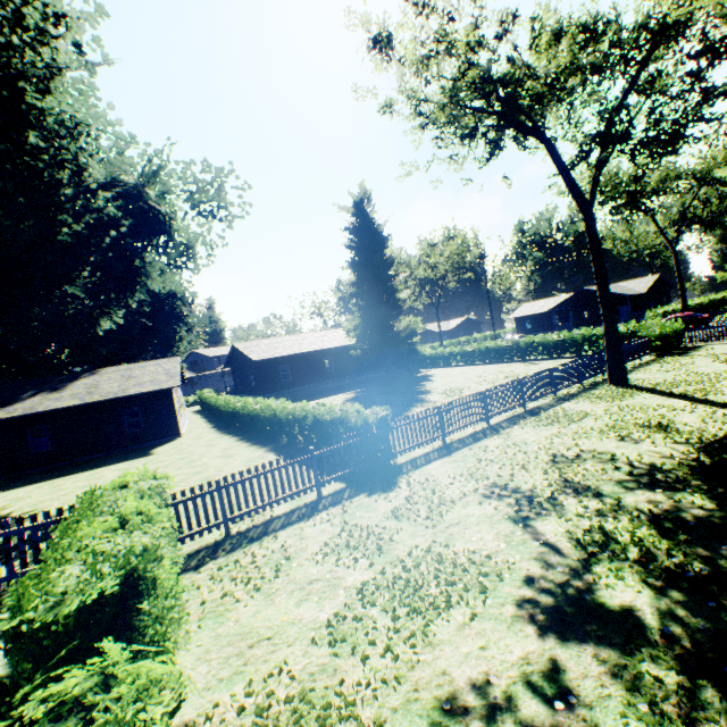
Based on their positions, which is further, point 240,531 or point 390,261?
point 390,261

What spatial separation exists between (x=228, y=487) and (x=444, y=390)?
1846 cm

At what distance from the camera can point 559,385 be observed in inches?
687

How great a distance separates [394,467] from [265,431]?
402 inches

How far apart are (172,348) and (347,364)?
2425 centimetres

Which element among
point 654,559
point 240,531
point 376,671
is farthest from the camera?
point 240,531

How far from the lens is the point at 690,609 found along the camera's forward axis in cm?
445

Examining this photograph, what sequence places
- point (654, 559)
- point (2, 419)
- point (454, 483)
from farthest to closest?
point (2, 419)
point (454, 483)
point (654, 559)

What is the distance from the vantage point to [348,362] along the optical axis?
40.4m

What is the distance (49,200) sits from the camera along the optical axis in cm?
1367

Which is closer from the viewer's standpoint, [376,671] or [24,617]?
[24,617]

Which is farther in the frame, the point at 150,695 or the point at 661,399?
the point at 661,399

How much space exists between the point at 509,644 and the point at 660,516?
13.1ft

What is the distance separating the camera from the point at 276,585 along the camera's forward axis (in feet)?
21.1

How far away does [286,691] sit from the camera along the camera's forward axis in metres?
4.34

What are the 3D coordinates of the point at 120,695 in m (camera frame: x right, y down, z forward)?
(-1.87, 2.57, 2.81)

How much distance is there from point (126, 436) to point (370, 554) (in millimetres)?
23313

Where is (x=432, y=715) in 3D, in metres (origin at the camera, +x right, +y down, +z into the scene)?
(0.71, 3.64, 3.76)

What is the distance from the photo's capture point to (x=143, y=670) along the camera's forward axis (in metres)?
3.22

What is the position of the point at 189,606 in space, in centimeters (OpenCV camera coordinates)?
(-302, 421, 630)

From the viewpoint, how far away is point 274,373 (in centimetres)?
3566

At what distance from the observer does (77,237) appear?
49.3 feet

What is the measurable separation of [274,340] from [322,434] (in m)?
27.2
